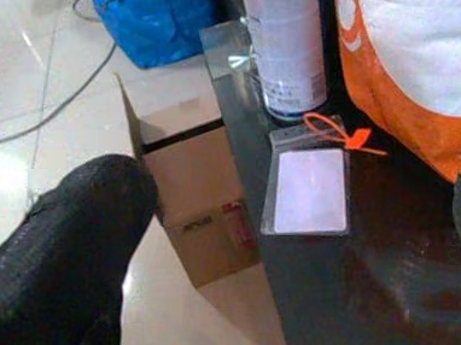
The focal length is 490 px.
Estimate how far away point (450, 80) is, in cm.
27.4
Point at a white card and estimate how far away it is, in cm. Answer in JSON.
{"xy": [311, 176], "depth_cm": 37.5}
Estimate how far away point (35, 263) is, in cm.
6.5
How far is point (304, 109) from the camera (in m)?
0.418
